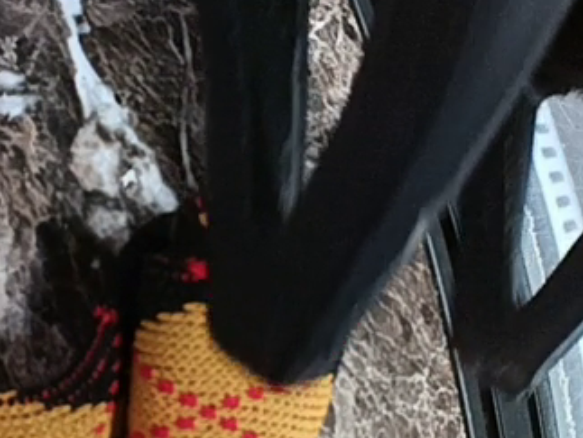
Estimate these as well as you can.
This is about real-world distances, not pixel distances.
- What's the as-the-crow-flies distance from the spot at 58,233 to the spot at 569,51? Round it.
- 4 in
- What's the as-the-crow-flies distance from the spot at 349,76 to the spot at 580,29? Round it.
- 3 in
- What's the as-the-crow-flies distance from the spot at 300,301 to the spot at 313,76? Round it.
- 4 in
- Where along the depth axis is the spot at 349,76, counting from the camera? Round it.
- 7 in
